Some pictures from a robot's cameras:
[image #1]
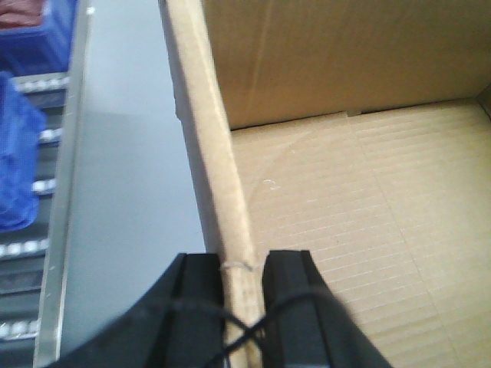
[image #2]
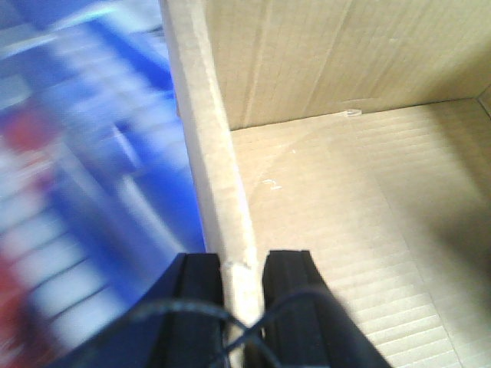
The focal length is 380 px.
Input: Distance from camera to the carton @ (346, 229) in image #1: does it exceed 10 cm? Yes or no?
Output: yes
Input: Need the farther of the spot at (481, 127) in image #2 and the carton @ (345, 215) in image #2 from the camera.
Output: the spot at (481, 127) in image #2
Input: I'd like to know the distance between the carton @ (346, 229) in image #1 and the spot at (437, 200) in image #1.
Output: ~8.6 cm
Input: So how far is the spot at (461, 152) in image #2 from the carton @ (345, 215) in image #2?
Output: ~14.4 cm
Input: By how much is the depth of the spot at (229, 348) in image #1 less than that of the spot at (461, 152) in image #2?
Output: 27.6 cm
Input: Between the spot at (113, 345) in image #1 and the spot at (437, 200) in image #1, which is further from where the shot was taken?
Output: the spot at (437, 200) in image #1
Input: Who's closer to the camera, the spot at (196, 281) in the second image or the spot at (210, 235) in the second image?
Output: the spot at (196, 281) in the second image
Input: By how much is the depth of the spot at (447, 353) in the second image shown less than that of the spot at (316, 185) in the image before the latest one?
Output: 6.2 cm
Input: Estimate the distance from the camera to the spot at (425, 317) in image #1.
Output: ~28.6 cm
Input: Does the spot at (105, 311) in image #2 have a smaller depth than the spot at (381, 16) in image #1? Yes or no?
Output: no
